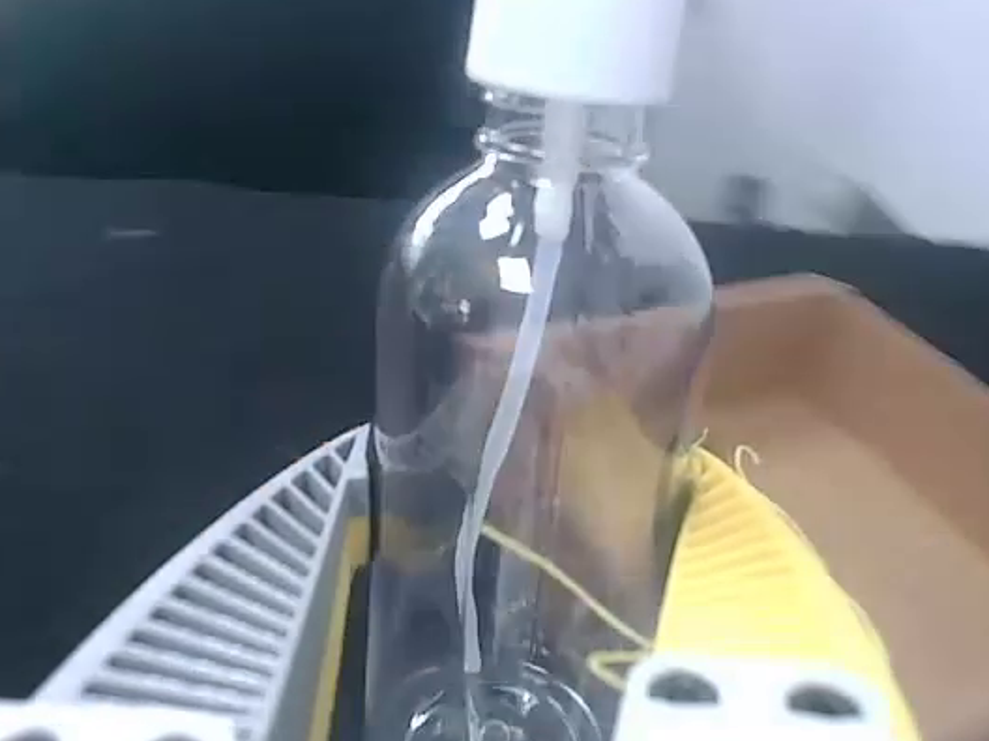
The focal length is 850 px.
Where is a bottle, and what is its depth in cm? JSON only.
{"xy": [544, 330], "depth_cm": 9.3}
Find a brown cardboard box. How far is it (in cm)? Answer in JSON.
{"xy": [946, 511], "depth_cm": 29.0}
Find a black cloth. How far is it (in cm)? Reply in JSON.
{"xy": [128, 348], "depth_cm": 32.6}
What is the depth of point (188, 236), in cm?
39.7
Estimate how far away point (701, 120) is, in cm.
176.1
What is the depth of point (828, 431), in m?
0.333
